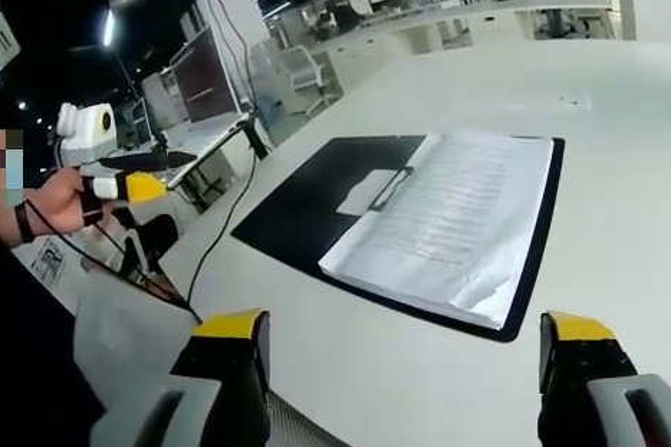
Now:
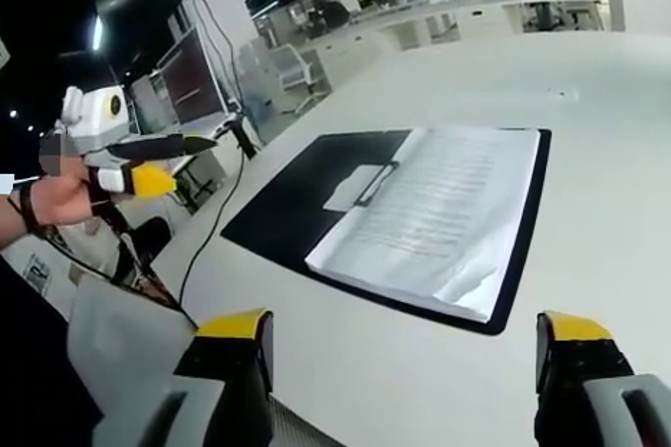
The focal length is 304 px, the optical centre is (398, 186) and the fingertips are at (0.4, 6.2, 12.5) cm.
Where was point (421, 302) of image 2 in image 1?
[436, 308]
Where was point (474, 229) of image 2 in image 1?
[489, 237]
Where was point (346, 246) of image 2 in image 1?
[361, 250]
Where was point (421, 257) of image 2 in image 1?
[436, 264]
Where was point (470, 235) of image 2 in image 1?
[485, 243]
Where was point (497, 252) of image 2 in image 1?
[511, 260]
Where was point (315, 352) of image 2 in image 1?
[326, 356]
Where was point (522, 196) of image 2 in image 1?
[535, 205]
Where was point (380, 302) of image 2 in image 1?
[393, 307]
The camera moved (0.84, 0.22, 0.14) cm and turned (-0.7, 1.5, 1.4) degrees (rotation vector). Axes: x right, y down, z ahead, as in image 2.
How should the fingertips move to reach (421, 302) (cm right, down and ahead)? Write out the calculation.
Match in image 1: (436, 308)
Lens distortion: small
Corrected for the turn = (436, 308) rotated by (0.7, -1.5, -1.4) degrees = (431, 302)
Disparity in x = 431 - 421 = 10 px
Pixels from centre = 431 - 398 = 33 px
Depth = (focal length * move right - pixels from centre * move ahead) / disparity = (304 * 0.84 - 33 * 0.14) / 10 = (255.36 - 4.62) / 10 = 250.74 / 10 = 25.1 cm
Right of the camera ~ 2.0 cm
Down from the camera ~ 10.1 cm
Offset = (right, down, depth) - fingertips = (2.0, 10.1, 25.1) - (0.4, 6.2, 12.5) = (1.6, 3.9, 12.6) cm
Would the fingertips close on that exact spot? no
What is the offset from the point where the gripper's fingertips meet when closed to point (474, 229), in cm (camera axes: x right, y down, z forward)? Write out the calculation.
Match in image 1: (489, 237)
Lens distortion: small
Corrected for the turn = (489, 237) rotated by (0.7, -1.5, -1.4) degrees = (481, 231)
Disparity in x = 481 - 474 = 7 px, too small to triangulate
Depth by eye ~ 29.7 cm
Right of the camera ~ 7.7 cm
Down from the camera ~ 4.3 cm
Offset = (right, down, depth) - fingertips = (7.7, 4.3, 29.7) - (0.4, 6.2, 12.5) = (7.3, -1.9, 17.2) cm
Would the fingertips close on that exact spot? no
